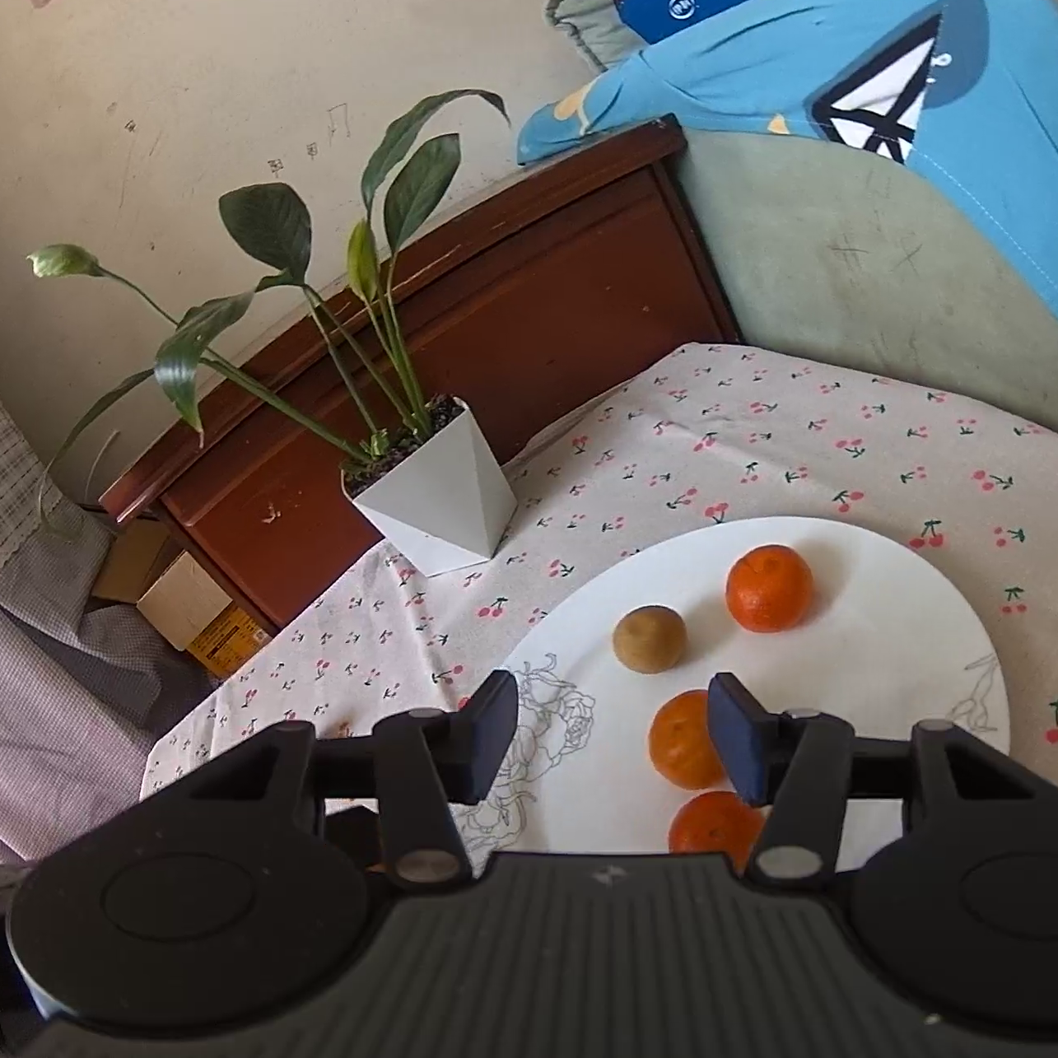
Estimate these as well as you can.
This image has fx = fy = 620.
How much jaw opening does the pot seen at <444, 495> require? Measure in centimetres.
8.1 centimetres.
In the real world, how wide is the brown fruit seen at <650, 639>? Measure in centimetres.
2.9 centimetres.
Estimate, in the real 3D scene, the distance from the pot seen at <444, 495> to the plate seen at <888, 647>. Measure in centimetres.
25.3 centimetres.
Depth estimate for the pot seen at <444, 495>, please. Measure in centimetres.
34.6 centimetres.
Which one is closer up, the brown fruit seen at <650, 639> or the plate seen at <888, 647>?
The plate.
